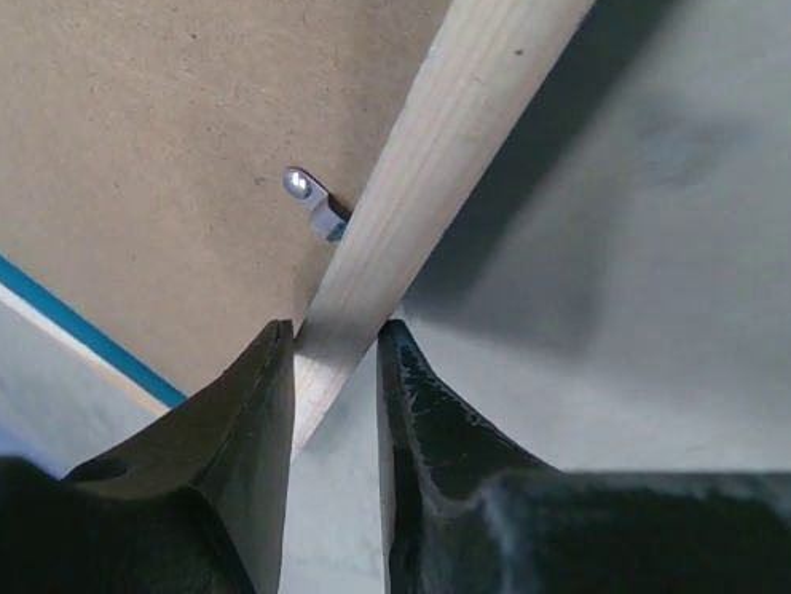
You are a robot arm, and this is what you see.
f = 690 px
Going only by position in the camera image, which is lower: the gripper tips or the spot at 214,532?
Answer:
The spot at 214,532
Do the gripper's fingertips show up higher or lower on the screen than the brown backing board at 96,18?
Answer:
Lower
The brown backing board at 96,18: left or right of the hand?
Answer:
Left
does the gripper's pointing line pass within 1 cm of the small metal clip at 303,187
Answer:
No
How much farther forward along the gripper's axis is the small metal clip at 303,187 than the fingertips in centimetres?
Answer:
2.0 cm
